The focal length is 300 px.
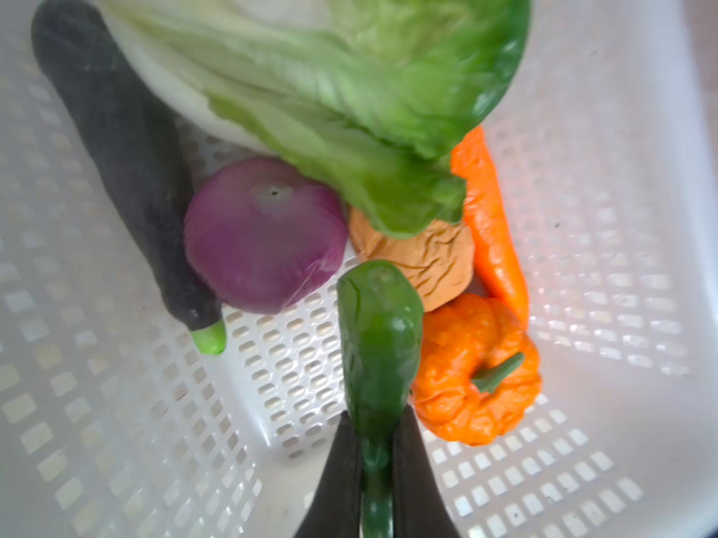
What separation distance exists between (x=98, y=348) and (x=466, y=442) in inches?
7.16

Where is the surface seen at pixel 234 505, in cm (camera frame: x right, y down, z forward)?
(-6.7, 12.0, 17.2)

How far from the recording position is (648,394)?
0.490ft

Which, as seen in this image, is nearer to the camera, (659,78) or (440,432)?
(659,78)

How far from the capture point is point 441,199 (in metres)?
0.125

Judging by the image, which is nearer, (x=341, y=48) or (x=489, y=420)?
(x=341, y=48)

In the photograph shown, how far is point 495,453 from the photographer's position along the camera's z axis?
0.175 metres

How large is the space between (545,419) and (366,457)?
15.3cm

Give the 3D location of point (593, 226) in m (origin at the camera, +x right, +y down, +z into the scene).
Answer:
(0.118, -0.020, 0.145)

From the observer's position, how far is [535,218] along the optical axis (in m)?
0.171

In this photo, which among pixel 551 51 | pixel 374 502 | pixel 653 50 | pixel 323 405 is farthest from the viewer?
pixel 323 405

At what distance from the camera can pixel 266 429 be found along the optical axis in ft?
0.661

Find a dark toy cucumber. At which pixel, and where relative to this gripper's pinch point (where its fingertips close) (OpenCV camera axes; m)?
(123, 162), offset (-0.112, -0.093, 0.045)

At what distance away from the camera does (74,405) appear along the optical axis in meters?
0.121

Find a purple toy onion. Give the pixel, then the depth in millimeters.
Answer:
(263, 238), 126 millimeters

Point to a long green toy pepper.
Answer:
[379,335]

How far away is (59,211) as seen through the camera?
13.7 cm

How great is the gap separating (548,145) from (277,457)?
238 mm

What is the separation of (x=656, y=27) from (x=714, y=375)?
0.134 metres

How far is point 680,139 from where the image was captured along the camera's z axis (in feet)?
0.351
